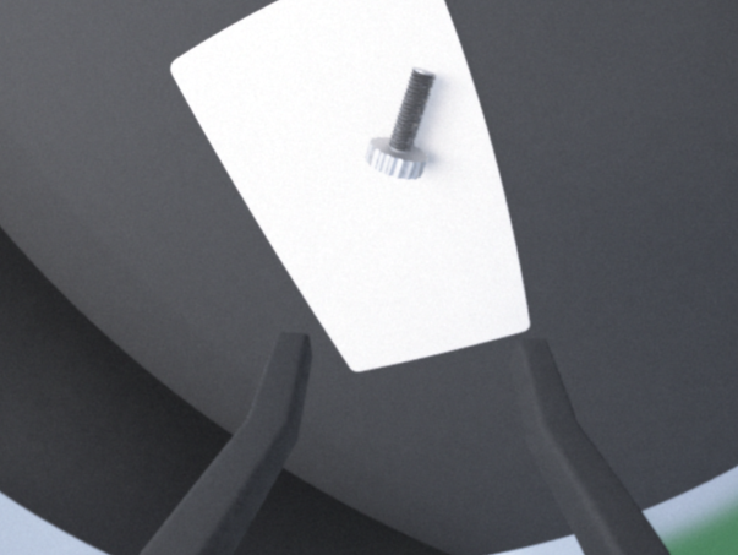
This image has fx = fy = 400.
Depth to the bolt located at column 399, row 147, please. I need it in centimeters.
29 centimeters.
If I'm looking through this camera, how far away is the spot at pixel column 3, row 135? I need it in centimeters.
31 centimeters.
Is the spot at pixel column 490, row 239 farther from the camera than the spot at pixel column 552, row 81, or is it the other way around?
That's the spot at pixel column 490, row 239.
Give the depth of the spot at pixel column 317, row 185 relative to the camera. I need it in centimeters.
Somewhere near 35 centimeters.
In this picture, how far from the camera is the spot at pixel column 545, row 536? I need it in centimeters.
The depth is 102 centimeters.
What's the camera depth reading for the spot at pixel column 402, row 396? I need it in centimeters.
Approximately 54 centimeters.
